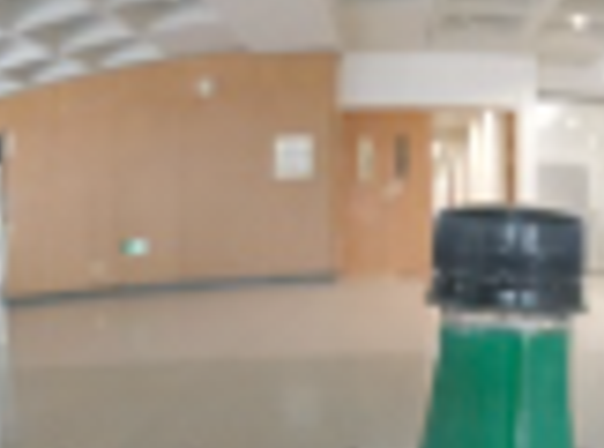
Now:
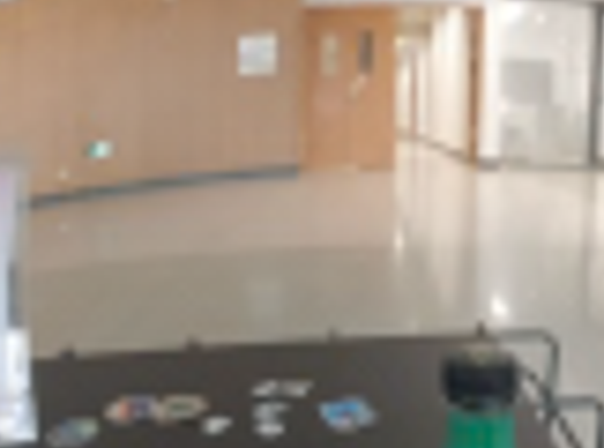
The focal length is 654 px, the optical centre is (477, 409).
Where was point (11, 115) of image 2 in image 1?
[46, 205]
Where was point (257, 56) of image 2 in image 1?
[293, 159]
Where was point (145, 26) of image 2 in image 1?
[181, 123]
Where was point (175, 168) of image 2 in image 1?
[211, 270]
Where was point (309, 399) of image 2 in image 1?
out of view
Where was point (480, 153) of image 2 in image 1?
hidden
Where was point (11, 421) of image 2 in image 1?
out of view
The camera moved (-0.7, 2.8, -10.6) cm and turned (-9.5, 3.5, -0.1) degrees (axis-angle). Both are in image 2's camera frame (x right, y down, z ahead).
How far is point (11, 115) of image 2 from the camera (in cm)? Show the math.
Same point in image 1: (46, 205)
Lens distortion: too large to triangulate
Estimated depth ≈ 527.5 cm
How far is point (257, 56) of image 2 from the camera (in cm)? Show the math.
Same point in image 1: (293, 159)
Lens distortion: too large to triangulate
Estimated depth ≈ 594.1 cm
